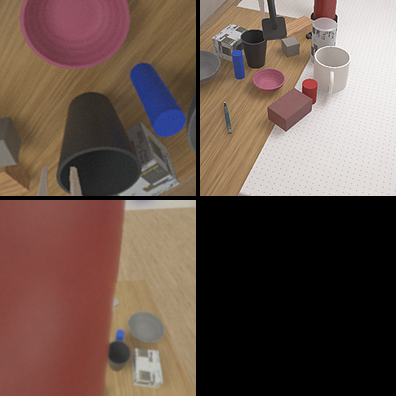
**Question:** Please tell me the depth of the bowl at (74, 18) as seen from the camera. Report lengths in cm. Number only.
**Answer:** 18.6

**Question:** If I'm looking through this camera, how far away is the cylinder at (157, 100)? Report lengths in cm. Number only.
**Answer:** 17.2

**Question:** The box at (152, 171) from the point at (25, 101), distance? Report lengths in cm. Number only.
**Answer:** 15.4

